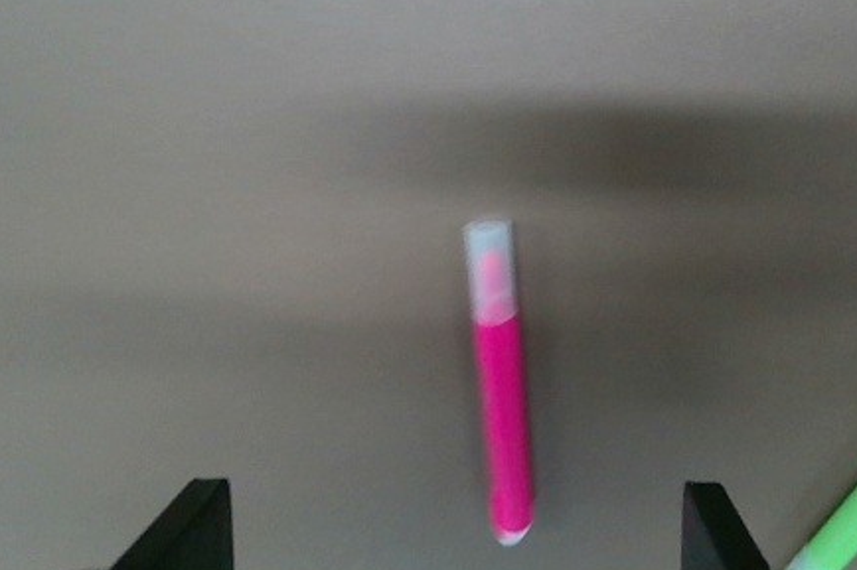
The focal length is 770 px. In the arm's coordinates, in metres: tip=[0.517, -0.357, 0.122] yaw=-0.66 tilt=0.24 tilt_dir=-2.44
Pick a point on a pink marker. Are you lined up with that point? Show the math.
Pink marker: at (490, 251)
Where the gripper would land: (496, 273)
Offset right in the image ≈ -0.002 m
Offset up in the image ≈ 0.007 m
Image right, in the arm's axes = (cos(yaw), sin(yaw)) = (cos(-0.66), sin(-0.66)) = (0.790, -0.613)
Image up, in the arm's axes = (-sin(yaw), cos(yaw)) = (0.613, 0.790)
Move = offset right × image right + offset up × image up = -0.002 × (0.790, -0.613) + 0.007 × (0.613, 0.790) = (0.003, 0.007) m
New position = tip + move = (0.517, -0.357) + (0.003, 0.007) = (0.520, -0.350) m
Distance to move = √(0.003² + 0.007²) = 0.008 m
Lined up (within 0.02 m)? 0.008 < 0.02, so yes
